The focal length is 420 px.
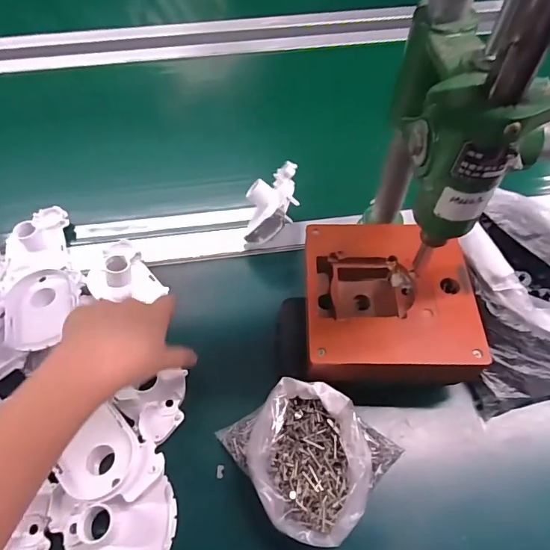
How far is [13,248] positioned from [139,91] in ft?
4.730

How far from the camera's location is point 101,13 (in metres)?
1.255

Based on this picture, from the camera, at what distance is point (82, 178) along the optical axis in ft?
5.576

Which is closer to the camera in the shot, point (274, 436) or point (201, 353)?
point (274, 436)

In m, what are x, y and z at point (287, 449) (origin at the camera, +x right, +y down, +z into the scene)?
(0.010, 0.146, 0.355)

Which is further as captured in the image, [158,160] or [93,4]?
[158,160]

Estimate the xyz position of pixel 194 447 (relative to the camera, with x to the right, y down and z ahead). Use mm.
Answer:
(-72, 154, 380)

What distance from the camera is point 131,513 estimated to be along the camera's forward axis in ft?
1.135

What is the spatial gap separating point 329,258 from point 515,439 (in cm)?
23.3

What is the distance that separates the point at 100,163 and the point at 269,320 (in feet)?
5.229

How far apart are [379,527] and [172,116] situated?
5.940ft

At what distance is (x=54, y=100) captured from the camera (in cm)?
150.1

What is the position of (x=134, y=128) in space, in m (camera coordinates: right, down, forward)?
(-0.593, -0.615, 1.787)

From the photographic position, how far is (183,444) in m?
0.377

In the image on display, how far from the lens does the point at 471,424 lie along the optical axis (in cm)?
39.3

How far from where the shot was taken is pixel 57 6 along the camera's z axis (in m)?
1.166

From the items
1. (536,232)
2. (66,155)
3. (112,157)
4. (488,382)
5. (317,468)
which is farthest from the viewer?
(112,157)

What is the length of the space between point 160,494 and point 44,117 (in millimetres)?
1515

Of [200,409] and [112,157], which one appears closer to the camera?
[200,409]

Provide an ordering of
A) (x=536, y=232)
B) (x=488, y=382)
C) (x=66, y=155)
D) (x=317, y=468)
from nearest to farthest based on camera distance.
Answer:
(x=317, y=468)
(x=488, y=382)
(x=536, y=232)
(x=66, y=155)

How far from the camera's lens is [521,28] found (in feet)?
0.653

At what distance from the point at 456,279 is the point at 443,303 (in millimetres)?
28

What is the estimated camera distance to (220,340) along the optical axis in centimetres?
45.1
